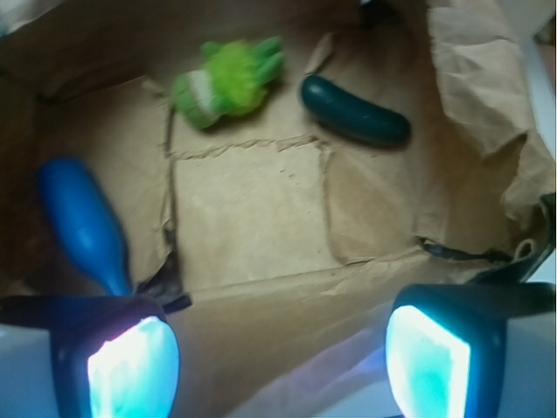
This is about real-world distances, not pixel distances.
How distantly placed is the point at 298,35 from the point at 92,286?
0.220 meters

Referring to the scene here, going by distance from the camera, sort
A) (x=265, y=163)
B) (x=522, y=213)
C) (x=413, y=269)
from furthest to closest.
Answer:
(x=265, y=163) → (x=413, y=269) → (x=522, y=213)

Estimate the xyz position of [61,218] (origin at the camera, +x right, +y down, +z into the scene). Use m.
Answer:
(-0.127, 0.003, 0.172)

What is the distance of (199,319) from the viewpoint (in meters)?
0.173

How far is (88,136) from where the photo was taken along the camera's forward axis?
20.5 cm

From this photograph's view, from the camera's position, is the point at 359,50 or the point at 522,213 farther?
the point at 359,50

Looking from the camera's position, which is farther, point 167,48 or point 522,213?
point 167,48

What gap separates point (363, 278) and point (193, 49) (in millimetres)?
193

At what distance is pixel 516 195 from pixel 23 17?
203 millimetres

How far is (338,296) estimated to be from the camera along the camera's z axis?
17.0cm

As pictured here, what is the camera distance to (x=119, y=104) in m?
0.201

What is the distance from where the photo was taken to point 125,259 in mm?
187

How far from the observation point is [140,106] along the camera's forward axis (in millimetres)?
200

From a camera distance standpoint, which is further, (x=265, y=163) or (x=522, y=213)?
(x=265, y=163)

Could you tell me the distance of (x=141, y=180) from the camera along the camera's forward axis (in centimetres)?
19.8

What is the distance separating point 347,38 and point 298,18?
36 mm

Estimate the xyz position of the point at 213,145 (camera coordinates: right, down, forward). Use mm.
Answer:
(-35, -47, 198)

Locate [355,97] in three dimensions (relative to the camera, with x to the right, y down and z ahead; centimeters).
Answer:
(5.4, -6.9, 16.9)

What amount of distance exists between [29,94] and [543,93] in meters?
0.360

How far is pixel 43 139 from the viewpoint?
20.1 centimetres

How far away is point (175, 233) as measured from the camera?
19.2 cm

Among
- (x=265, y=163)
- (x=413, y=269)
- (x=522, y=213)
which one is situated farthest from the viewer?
(x=265, y=163)

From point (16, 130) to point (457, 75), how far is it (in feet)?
0.800
